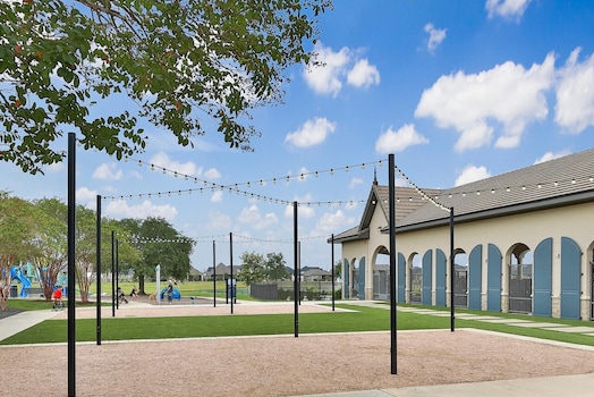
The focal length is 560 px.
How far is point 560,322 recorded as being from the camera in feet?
63.5

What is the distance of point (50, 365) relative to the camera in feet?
34.4

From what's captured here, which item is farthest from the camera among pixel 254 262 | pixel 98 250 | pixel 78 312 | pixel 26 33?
pixel 254 262

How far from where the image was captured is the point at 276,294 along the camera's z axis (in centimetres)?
4271

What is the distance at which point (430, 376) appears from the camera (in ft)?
29.9

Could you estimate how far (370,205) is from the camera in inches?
1536

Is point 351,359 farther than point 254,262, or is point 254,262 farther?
point 254,262

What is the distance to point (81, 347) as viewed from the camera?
1306cm

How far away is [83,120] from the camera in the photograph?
6.83 meters

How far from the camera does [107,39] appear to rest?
7502 millimetres

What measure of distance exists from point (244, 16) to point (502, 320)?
17586 millimetres

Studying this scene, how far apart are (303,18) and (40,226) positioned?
26.9 meters

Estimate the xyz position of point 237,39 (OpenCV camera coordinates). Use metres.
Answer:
(-0.74, -1.97, 6.99)

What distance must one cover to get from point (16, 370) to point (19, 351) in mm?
2941

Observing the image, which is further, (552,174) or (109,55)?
(552,174)

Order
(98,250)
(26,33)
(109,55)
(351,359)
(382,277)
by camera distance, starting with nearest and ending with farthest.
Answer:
(26,33), (109,55), (351,359), (98,250), (382,277)

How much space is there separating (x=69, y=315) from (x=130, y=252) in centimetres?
3403

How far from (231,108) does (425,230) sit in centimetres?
2551

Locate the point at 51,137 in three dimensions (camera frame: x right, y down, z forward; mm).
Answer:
(-3186, -785, 7290)

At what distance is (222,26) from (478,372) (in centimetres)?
694

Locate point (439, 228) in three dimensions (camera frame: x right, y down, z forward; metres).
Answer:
(7.77, 1.65, 30.43)

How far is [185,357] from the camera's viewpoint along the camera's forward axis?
1135 cm

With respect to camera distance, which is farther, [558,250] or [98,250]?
[558,250]
